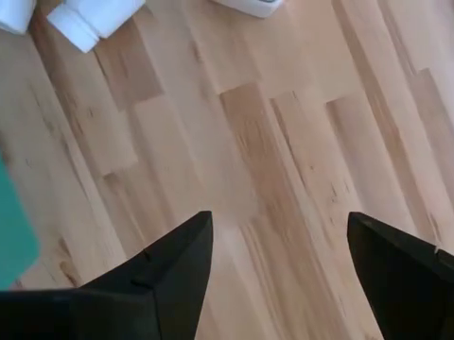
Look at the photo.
Is the gripper going to be short of the white cap seen at (64,18) even after moving 30 centimetres in the direction it points? Answer: no
tcp to the bottle seen at (87,19) along the approach axis, how far
I need it in centimeters. A rough figure will do. Write numbers in words. Answer: seventeen centimetres
lateral offset of the bottle seen at (87,19) from the gripper fingers, in centimeters? A rough figure will do. Write numbers in words. Answer: left by fourteen centimetres
In the wrist cam, what up/down offset separates the end effector's pointing axis from the bottle seen at (87,19), in centimeters? A rough figure will do. Write numbers in words. Answer: up by eight centimetres
